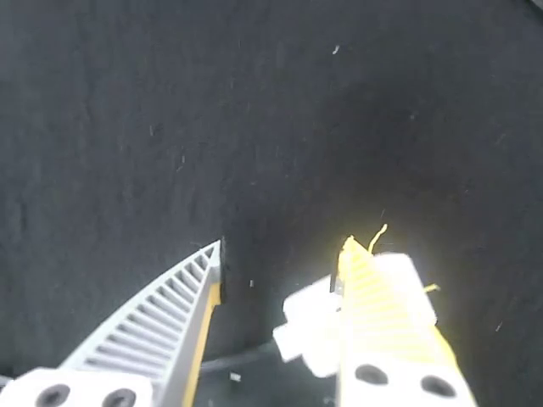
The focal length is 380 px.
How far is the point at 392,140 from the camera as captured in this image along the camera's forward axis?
17.4cm

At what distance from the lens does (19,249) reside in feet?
0.473

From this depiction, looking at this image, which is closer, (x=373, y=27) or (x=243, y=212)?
(x=243, y=212)

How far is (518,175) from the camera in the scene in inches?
6.95

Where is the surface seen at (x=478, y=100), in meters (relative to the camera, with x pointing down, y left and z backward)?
(-0.046, -0.102, -0.183)

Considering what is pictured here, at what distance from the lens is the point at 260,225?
15.9 centimetres

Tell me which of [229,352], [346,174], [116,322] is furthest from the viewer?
[346,174]

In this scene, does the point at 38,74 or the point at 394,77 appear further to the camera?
the point at 394,77

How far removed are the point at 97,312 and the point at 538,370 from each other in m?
0.180

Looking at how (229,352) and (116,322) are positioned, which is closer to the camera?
(116,322)

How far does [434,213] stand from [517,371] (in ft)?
0.238

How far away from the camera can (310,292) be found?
0.155 metres

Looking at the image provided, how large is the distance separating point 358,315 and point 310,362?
64 mm

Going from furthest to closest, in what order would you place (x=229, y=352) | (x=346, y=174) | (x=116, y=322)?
(x=346, y=174) > (x=229, y=352) > (x=116, y=322)

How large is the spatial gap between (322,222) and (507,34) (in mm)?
137

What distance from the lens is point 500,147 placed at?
0.179m

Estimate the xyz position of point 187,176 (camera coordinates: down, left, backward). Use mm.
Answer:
(-9, 31, -158)

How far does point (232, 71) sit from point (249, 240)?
0.246 ft

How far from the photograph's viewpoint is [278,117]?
0.169 metres

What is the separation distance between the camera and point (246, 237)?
15.7 cm

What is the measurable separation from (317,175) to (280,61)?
55 mm

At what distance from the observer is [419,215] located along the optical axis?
0.550 ft

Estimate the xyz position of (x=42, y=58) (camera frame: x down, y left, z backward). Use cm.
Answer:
(-5.8, 9.1, -16.1)
